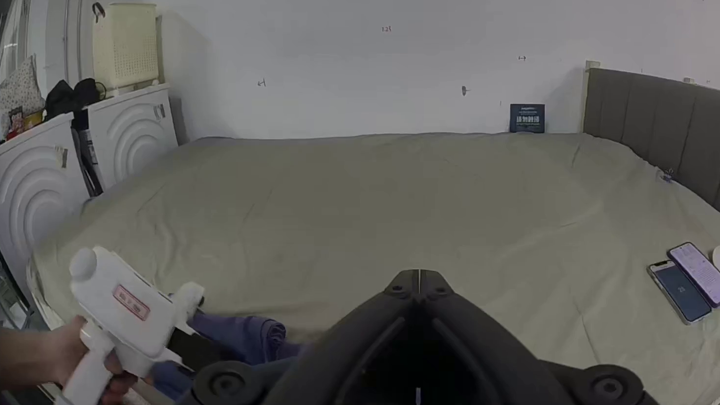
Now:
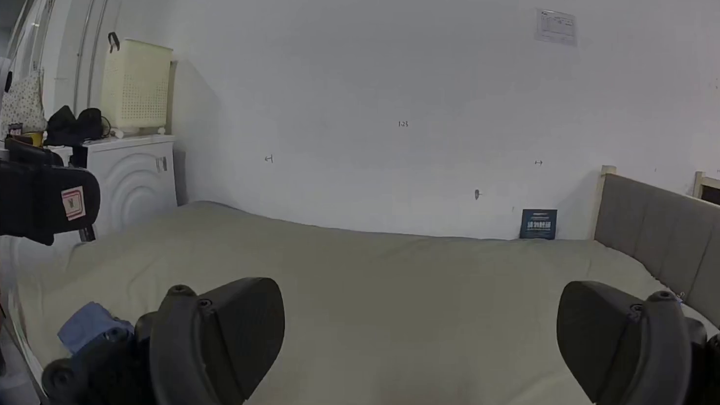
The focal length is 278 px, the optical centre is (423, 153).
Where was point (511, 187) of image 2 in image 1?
[496, 82]
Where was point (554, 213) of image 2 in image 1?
[542, 107]
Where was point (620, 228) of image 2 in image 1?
[606, 117]
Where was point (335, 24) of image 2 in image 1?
out of view
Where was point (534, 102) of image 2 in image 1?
[512, 1]
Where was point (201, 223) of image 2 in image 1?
[202, 153]
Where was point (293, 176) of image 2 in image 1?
[285, 95]
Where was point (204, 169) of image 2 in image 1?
[199, 109]
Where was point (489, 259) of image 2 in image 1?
[477, 146]
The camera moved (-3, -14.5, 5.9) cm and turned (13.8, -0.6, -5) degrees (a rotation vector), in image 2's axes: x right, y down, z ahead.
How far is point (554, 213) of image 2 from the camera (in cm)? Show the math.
Same point in image 1: (542, 107)
Lens distortion: too large to triangulate
Estimated depth ≈ 118.4 cm
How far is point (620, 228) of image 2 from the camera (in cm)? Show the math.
Same point in image 1: (606, 117)
Lens distortion: too large to triangulate
Estimated depth ≈ 90.7 cm
